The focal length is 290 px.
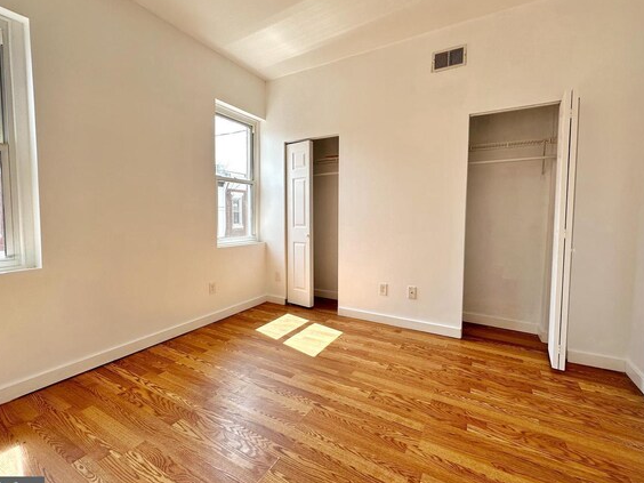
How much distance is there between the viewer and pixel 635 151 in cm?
209

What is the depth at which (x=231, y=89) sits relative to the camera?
321 cm

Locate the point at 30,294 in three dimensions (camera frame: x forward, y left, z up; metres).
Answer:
(1.88, 1.91, -0.34)

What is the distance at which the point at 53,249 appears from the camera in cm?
197

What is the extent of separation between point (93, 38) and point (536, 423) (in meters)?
3.89

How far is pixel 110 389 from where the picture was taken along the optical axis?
6.44 feet

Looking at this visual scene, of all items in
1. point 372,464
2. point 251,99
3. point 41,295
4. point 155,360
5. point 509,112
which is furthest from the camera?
point 251,99

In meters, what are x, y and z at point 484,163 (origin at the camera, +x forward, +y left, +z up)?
(3.00, -1.71, 0.82)

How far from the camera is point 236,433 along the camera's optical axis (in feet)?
5.21

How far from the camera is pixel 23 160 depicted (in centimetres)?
187

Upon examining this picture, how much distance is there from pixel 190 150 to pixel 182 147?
0.29 ft

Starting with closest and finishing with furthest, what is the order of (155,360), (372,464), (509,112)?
(372,464) < (155,360) < (509,112)

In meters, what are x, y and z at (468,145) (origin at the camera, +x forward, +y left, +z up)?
(2.87, -1.48, 0.97)

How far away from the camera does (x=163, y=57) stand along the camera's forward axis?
2535 mm

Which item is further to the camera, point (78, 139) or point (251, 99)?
point (251, 99)

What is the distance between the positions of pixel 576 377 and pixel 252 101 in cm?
412

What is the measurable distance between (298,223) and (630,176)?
9.86ft

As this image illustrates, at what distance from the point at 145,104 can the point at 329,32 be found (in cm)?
180

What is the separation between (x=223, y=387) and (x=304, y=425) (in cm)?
68

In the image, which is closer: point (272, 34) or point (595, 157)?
point (595, 157)

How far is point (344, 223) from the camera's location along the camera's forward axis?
10.8 feet

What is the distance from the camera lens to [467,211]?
3.14 meters

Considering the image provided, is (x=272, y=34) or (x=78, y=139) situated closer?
(x=78, y=139)
